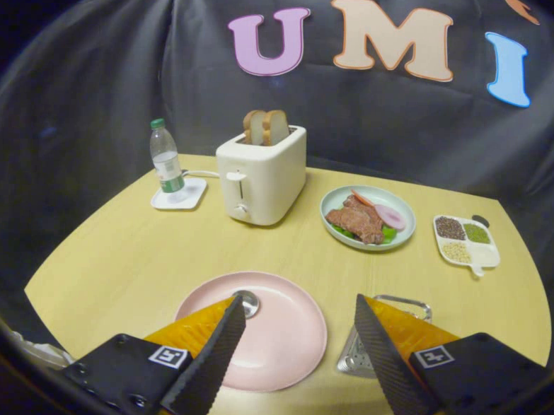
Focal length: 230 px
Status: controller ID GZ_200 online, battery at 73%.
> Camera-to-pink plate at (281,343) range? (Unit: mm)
259
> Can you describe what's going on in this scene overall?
A light wooden table is set with food and kitchen items, including a toaster, a bottle, plates and a divided dish. Two dark gripper fingers with orange parts reach in from the bottom edge. Behind the table hangs a dark cloth decorated with large colorful letters.
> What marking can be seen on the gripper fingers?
Black and white square tags
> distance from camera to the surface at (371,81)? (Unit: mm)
525
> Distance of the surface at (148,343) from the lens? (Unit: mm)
68
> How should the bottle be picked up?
Grip it gently around the middle and keep it upright while lifting it straight up.
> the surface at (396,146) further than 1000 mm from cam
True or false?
false
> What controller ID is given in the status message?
The controller ID is GZ_200.
